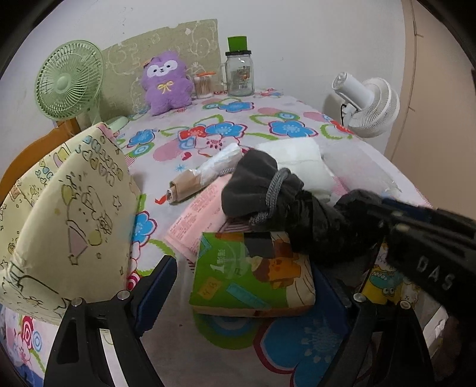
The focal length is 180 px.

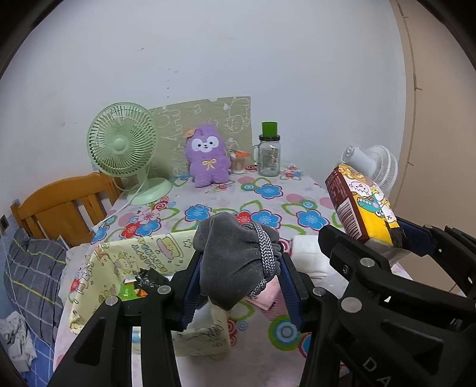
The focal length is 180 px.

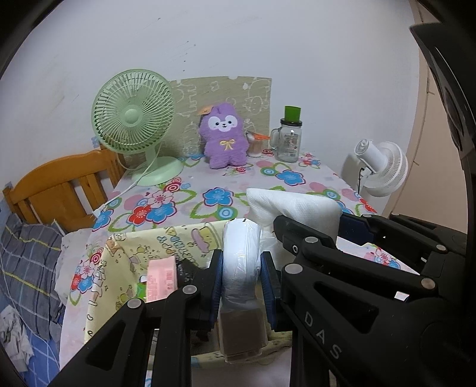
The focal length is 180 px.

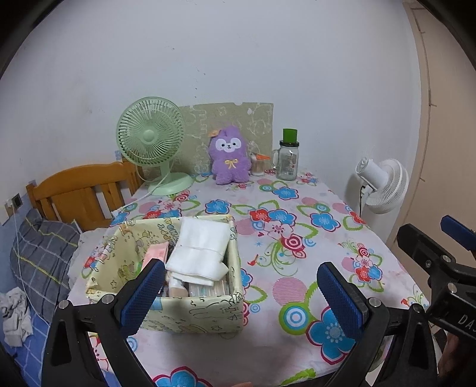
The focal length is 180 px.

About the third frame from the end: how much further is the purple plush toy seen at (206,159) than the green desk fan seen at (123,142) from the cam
19.2 cm

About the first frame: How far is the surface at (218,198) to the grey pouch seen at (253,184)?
5.1 cm

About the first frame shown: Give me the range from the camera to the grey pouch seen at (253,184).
12.5 cm

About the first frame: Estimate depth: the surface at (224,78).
51.7 cm

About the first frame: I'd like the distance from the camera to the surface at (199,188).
17.9 cm

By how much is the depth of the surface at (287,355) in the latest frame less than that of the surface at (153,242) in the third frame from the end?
7.6 cm

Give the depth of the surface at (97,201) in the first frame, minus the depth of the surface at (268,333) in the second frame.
-11.0 cm

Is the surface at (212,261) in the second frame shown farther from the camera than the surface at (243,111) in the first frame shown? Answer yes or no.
no

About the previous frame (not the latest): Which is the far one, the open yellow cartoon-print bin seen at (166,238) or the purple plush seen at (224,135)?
the purple plush

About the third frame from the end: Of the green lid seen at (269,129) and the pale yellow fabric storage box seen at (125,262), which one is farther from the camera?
the green lid

